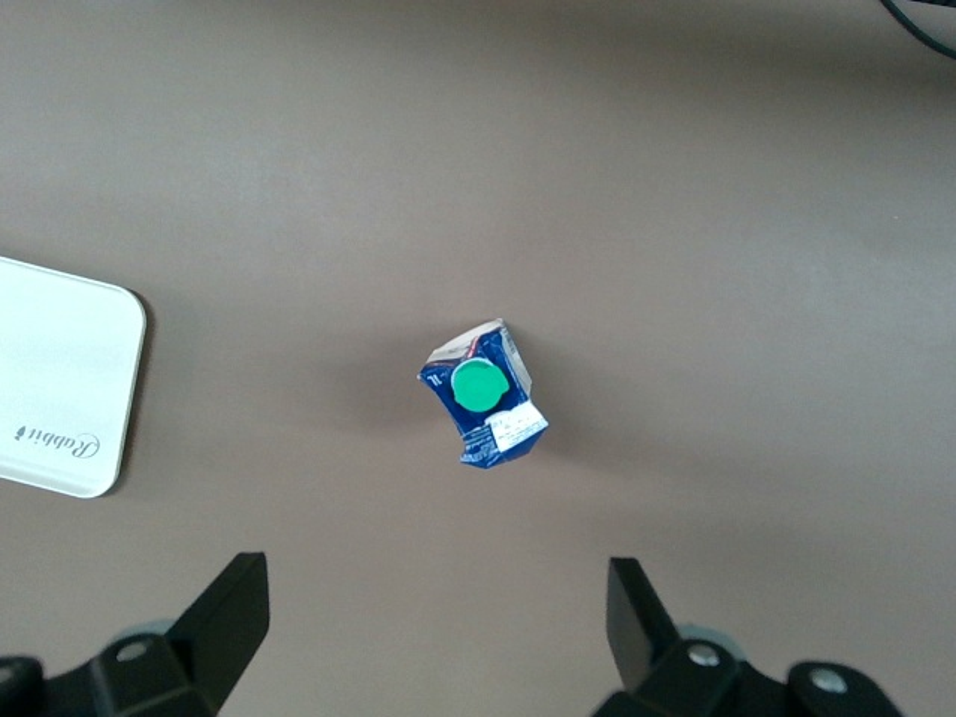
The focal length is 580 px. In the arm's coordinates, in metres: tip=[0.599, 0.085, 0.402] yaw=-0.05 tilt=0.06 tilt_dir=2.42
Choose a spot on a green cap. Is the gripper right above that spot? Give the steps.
Green cap: at (480, 384)
Spot straight below the gripper: (478, 426)
Offset right in the picture ≈ 0.003 m
Offset up in the picture ≈ 0.028 m
Picture right, in the arm's axes = (cos(yaw), sin(yaw)) = (cos(-0.05), sin(-0.05)) = (0.999, -0.050)
Picture up, in the arm's axes = (-sin(yaw), cos(yaw)) = (0.050, 0.999)
Move = offset right · picture right + offset up · picture up = 0.003 · (0.999, -0.050) + 0.028 · (0.050, 0.999) = (0.004, 0.028) m
Target = tip + move = (0.599, 0.085) + (0.004, 0.028) = (0.603, 0.113) m
Distance to move = √(0.004² + 0.028²) = 0.028 m
Lined up (within 0.02 m)? 0.028 ≥ 0.02, so no
